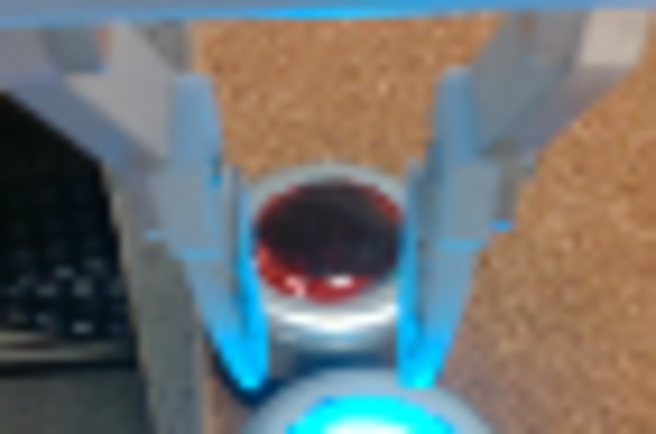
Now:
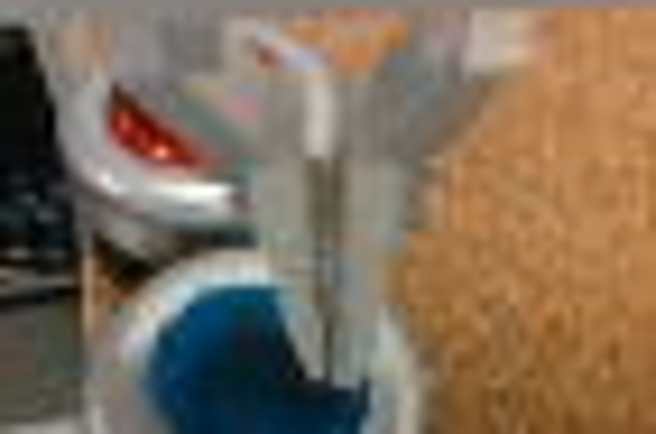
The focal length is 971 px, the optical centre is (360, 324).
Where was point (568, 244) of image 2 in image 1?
[644, 390]
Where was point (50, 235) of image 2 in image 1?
[84, 309]
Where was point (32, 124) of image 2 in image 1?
[76, 201]
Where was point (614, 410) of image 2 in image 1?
out of view
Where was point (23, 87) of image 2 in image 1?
[72, 166]
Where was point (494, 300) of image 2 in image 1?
out of view
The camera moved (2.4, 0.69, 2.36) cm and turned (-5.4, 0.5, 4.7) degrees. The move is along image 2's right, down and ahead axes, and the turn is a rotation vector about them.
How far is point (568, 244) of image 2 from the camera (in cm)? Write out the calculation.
Same point in image 1: (644, 390)
Lens distortion: small
Without the rotation = (644, 390) rotated by (5.4, -0.5, -4.7) degrees = (635, 275)
Parallax in x = 635 - 568 = 67 px
Pixels from centre = 635 - 360 = 275 px
Depth = (focal length × move right - pixels from centre × move ahead) / parallax = (971 × 2.4 - 275 × 2.36) / 67 = (2330.4 - 649) / 67 = 1681.4 / 67 = 25.1 cm
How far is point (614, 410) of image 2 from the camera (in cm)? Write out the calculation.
Same point in image 1: out of view, so can't triangulate
Estimated depth ≈ 22.7 cm
